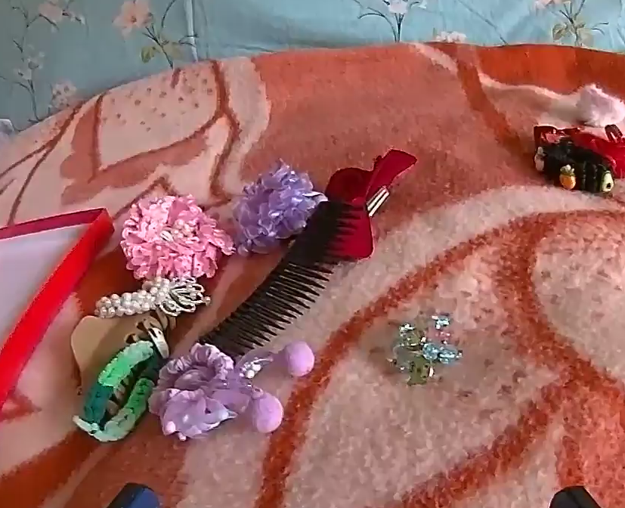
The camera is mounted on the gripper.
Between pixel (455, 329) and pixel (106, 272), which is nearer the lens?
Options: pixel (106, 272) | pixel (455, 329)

pixel (455, 329)

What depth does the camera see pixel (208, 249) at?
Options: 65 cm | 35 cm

35 cm

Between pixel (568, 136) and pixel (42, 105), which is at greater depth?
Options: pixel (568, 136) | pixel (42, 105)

pixel (42, 105)

